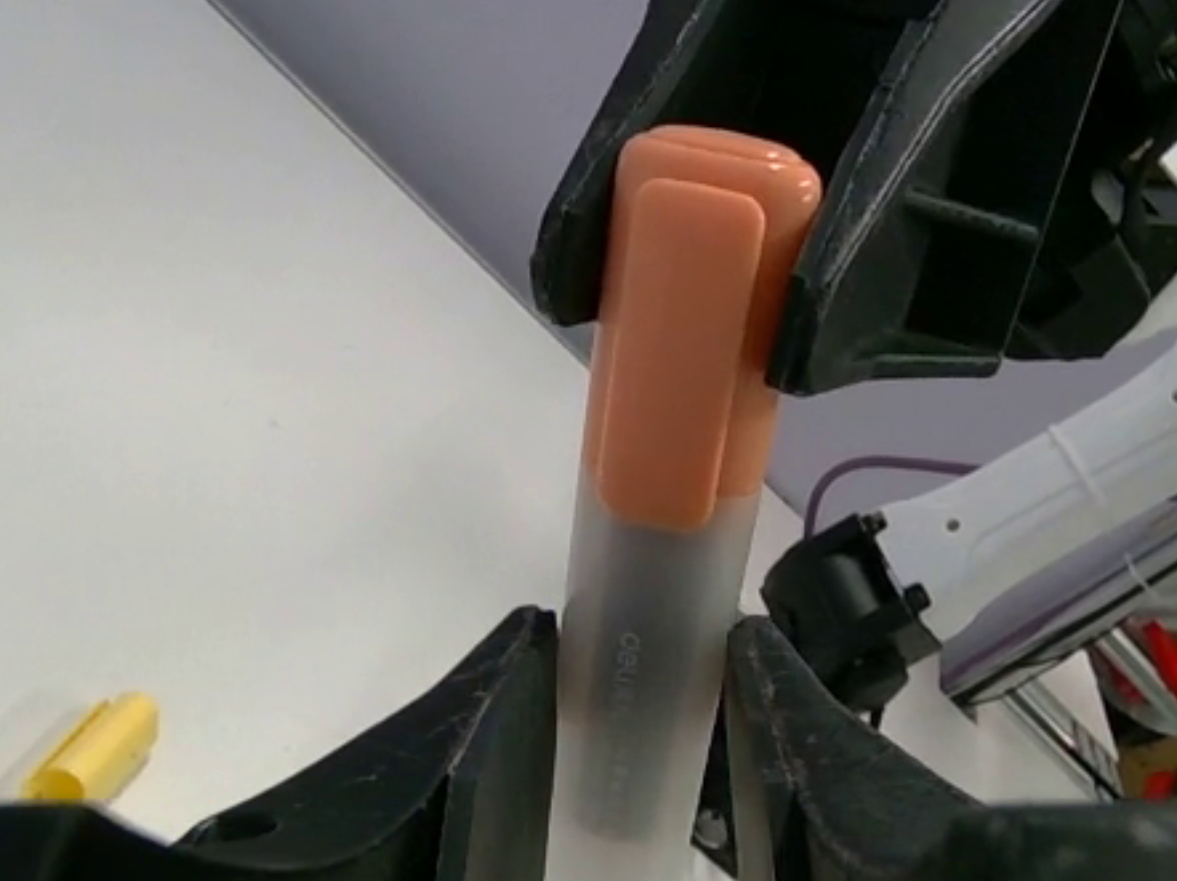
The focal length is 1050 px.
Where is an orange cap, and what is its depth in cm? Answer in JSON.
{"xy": [714, 208], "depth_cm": 11.3}
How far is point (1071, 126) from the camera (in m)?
0.16
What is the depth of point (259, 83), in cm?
66.2
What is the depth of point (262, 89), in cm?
66.0
